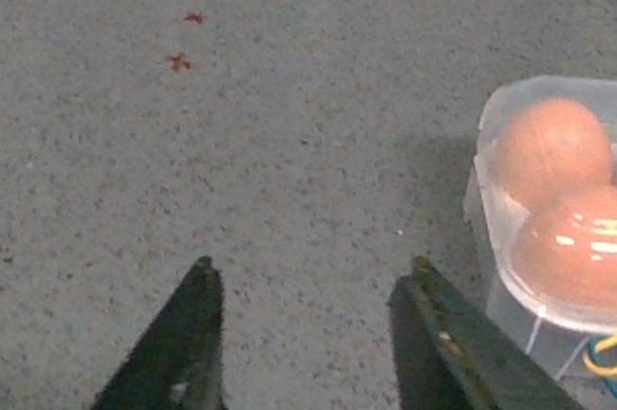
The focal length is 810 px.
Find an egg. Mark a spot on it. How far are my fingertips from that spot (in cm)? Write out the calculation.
Where the fingertips would meet: at (300, 287), depth ~ 10.2 cm
Egg: at (551, 150), depth ~ 27.8 cm
Ahead = object depth - fingertip depth = 27.8 - 10.2 = 17.6 cm
Right of the fingertips ~ 10.2 cm
Down from the fingertips ~ -1.0 cm
Total distance = sqrt(ahead**2 + right**2 + down**2) = sqrt(17.6**2 + 10.2**2 + (-1.0)**2) = 20.4 cm
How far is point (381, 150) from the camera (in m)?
0.365
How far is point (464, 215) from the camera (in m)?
0.331
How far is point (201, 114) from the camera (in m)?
0.382
